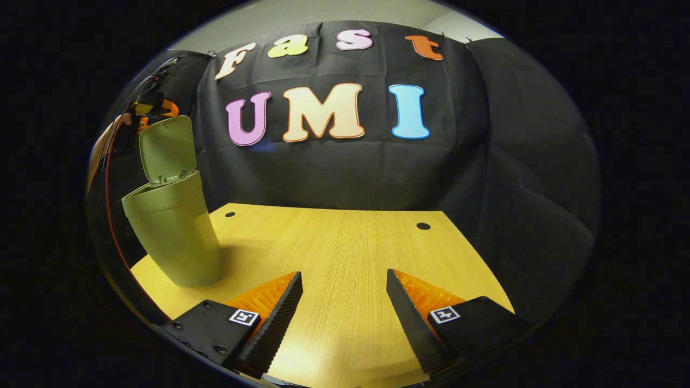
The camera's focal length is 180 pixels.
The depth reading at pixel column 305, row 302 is 31.8 centimeters.
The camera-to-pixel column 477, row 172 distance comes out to 65.4 centimeters.
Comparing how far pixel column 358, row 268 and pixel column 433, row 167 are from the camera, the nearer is pixel column 358, row 268.
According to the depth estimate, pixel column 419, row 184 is 71.6 centimeters from the camera.
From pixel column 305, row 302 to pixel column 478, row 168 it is 91.8 centimeters.
